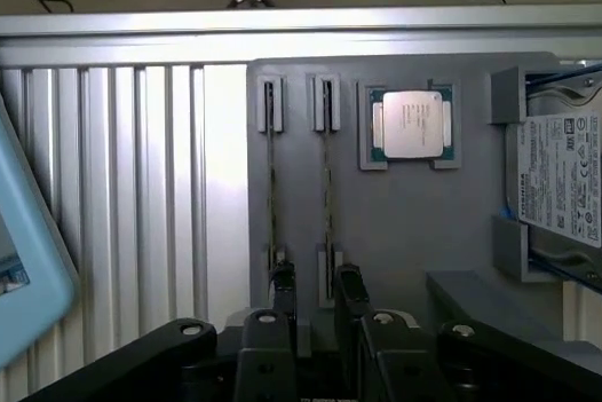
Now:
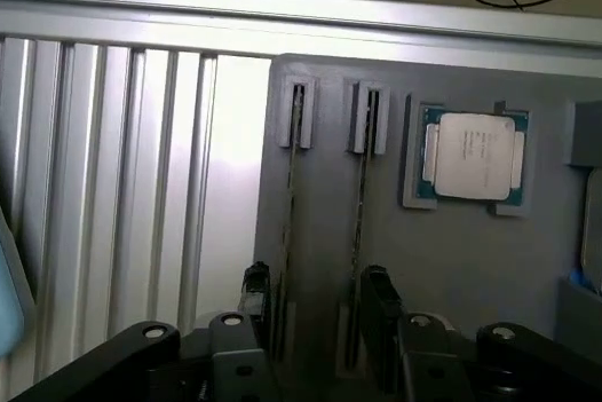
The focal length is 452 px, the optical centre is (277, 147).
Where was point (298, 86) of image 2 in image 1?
[267, 83]
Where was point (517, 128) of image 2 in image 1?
[444, 99]
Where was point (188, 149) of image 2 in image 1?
[187, 143]
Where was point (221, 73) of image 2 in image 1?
[208, 80]
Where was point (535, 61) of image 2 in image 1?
[456, 44]
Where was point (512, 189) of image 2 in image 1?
[444, 147]
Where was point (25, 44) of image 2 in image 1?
[49, 72]
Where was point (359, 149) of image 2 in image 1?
[320, 127]
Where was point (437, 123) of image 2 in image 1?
[381, 101]
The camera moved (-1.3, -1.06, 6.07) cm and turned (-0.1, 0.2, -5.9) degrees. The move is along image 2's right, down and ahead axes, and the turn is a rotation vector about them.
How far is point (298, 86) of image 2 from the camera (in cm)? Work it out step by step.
Match in image 1: (267, 83)
Lens distortion: small
Without the rotation = (267, 83) rotated by (0.1, -0.2, 5.9) degrees = (272, 81)
Disparity in x = 272 − 298 = -26 px
Pixels from centre = 272 − 277 = -5 px
Depth = (focal length × move right − pixels from centre × move ahead) / disparity = (452 × (-1.3) − (-5) × 6.07) / (-26) = (-587.6 − (-30.35)) / (-26) = -557.25 / (-26) = 21.4 cm
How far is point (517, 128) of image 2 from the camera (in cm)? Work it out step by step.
Match in image 1: (444, 99)
Lens distortion: small
Without the rotation = (444, 99) rotated by (0.1, -0.2, 5.9) degrees = (446, 116)
Disparity in x = 446 − 517 = -71 px
Pixels from centre = 446 − 277 = 169 px
Depth = (focal length × move right − pixels from centre × move ahead) / disparity = (452 × (-1.3) − 169 × 6.07) / (-71) = (-587.6 − 1025.83) / (-71) = -1613.43 / (-71) = 22.7 cm
